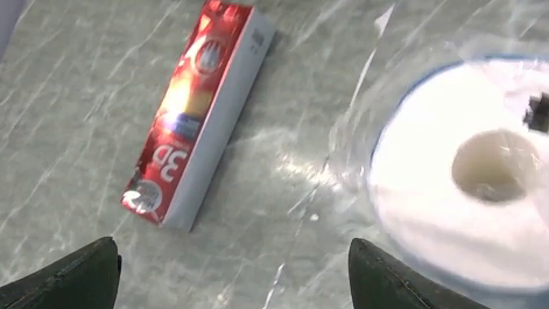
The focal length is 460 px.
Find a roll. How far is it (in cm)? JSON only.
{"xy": [488, 181], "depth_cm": 20.4}
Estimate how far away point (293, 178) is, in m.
0.369
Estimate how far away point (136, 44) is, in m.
0.490
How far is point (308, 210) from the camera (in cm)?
35.7
